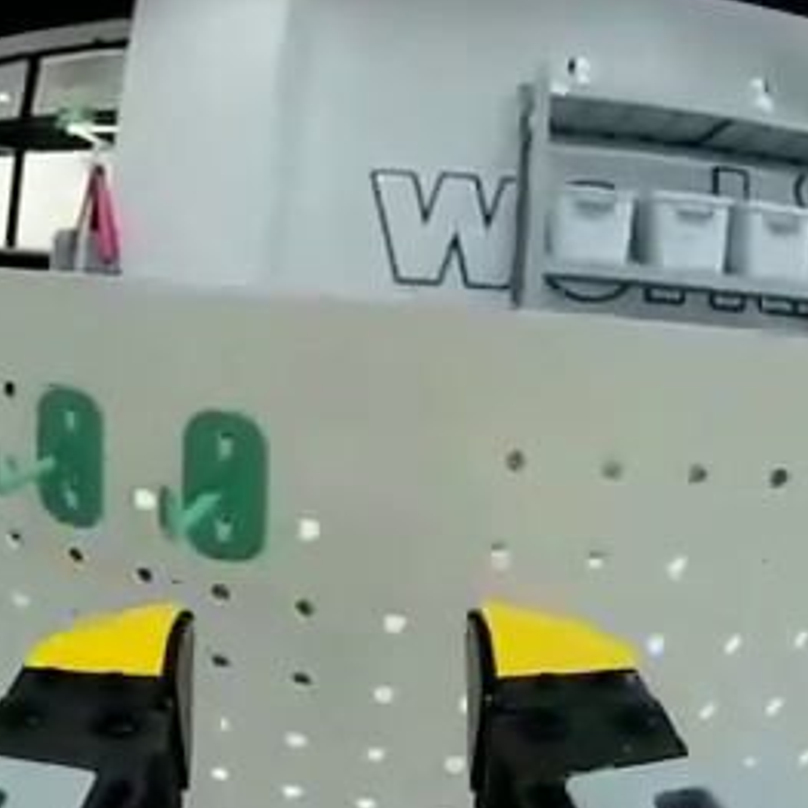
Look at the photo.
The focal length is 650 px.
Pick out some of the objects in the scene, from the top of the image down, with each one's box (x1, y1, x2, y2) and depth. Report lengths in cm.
white storage bin: [550, 184, 636, 264], 189.4 cm
white storage bin: [642, 187, 731, 273], 181.7 cm

